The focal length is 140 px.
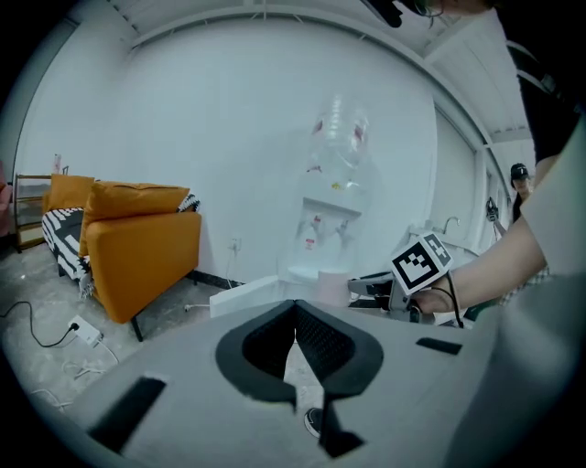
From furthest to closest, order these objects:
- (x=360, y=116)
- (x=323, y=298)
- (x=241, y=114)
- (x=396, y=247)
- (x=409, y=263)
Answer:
(x=396, y=247) → (x=241, y=114) → (x=360, y=116) → (x=323, y=298) → (x=409, y=263)

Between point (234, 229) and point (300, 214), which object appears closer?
point (300, 214)

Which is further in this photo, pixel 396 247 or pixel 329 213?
pixel 396 247

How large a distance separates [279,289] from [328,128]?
755mm

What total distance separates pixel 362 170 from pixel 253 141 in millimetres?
751

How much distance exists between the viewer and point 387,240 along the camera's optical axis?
97.0 cm

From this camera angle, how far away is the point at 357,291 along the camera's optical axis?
259mm

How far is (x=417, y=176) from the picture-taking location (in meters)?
0.88

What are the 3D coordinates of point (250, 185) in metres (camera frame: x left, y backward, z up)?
(0.267, -0.822, 0.310)

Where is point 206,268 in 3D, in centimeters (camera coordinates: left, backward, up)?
(64.3, -91.8, -25.5)

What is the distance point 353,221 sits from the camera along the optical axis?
0.54m

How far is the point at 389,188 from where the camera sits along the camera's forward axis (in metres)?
0.89

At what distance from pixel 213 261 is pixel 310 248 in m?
0.74

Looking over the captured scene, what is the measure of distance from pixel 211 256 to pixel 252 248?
12.36 inches

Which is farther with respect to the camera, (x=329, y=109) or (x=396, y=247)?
(x=396, y=247)

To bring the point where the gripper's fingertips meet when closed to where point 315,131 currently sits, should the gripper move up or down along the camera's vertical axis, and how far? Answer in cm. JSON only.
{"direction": "up", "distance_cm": 54.1}

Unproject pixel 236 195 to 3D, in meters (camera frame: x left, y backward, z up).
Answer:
(0.358, -0.829, 0.250)

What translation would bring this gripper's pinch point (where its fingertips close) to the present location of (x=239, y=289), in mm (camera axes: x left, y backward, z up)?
(190, -327, -135)

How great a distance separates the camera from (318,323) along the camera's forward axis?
76 mm

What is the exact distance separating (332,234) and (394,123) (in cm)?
112.2

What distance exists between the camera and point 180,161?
2.447 feet

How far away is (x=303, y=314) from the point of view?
91mm

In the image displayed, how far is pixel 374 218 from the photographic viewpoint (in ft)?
3.03

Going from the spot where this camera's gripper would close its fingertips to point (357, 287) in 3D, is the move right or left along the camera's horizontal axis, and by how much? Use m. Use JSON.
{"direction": "right", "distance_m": 0.125}

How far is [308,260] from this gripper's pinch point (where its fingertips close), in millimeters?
475

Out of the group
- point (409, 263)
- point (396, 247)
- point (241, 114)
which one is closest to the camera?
point (409, 263)

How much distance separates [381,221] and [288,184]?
2.391ft
